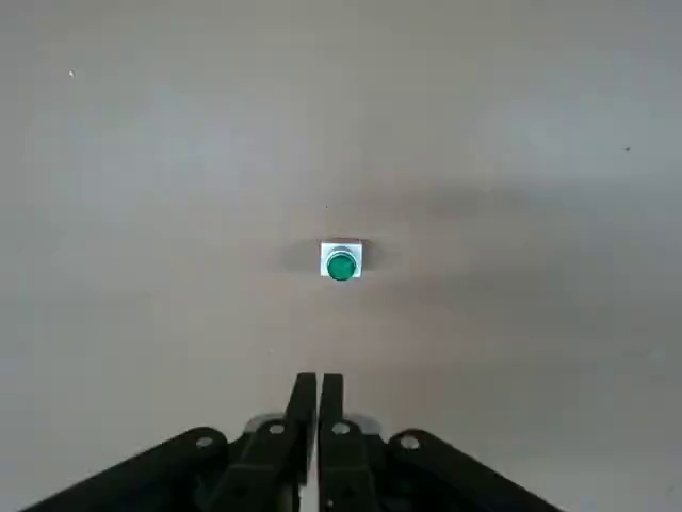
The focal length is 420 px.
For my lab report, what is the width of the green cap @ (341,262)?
around 2.4 cm
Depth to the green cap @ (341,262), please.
around 34.2 cm
